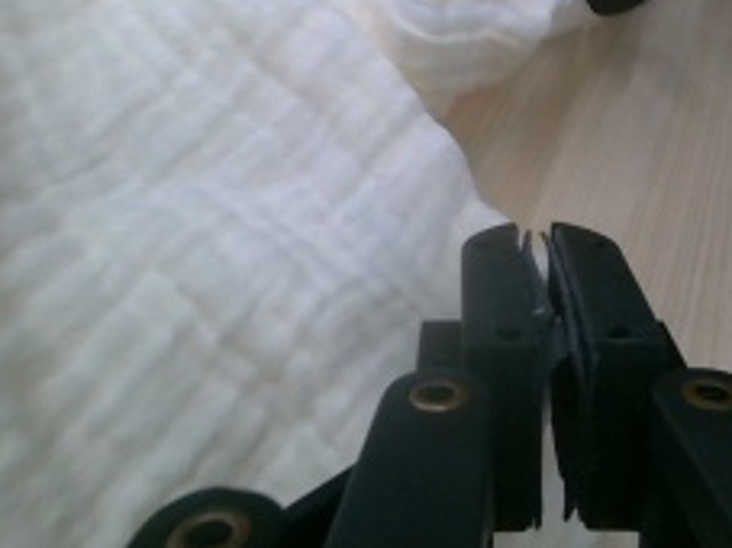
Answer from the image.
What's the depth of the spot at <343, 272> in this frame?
about 105 mm
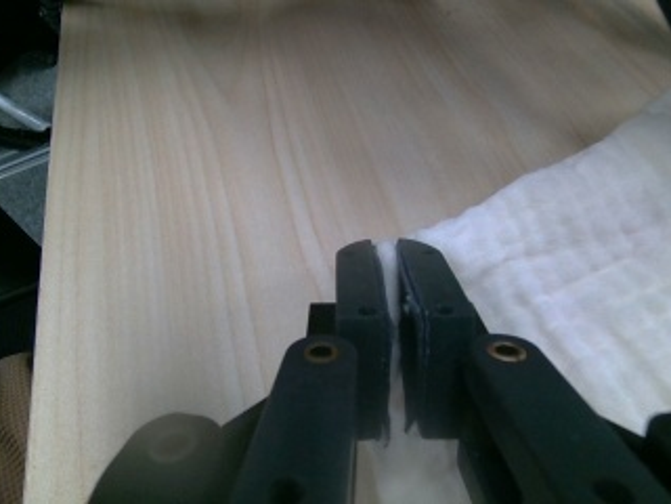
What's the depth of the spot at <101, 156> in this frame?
about 166 mm
